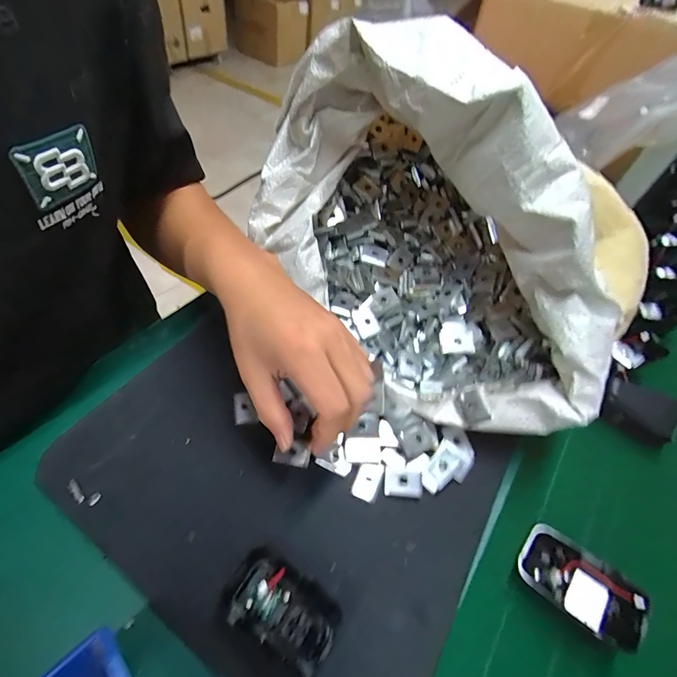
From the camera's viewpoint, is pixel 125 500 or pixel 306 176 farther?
pixel 306 176

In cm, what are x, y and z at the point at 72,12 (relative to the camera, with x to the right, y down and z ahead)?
(-13.1, -16.0, 17.4)

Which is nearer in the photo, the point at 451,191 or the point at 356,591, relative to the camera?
the point at 356,591

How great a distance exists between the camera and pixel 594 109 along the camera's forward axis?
0.529 metres

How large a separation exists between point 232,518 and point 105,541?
8.5 cm

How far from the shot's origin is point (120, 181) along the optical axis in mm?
254

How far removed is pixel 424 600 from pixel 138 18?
0.399m

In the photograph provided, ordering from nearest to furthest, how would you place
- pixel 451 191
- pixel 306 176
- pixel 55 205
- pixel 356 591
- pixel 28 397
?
pixel 55 205 < pixel 356 591 < pixel 28 397 < pixel 306 176 < pixel 451 191

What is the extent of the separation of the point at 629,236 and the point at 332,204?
0.324m

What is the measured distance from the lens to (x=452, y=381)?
0.315 metres

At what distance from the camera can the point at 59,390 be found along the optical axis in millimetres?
302

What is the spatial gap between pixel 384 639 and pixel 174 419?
213 millimetres

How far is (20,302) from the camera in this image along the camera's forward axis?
21.1cm

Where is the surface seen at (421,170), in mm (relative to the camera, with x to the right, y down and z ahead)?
(92, -187, 414)

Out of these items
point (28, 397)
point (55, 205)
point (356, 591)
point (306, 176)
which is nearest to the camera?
point (55, 205)

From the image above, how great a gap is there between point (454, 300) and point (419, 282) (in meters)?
0.041

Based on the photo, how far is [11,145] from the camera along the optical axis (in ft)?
0.546

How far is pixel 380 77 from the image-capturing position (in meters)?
0.278

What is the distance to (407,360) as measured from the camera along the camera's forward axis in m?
0.324

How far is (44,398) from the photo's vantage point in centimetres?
29.0

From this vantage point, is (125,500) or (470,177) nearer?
(125,500)

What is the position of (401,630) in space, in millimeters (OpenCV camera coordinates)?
(39, 184, 230)

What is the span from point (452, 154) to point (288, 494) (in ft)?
0.988
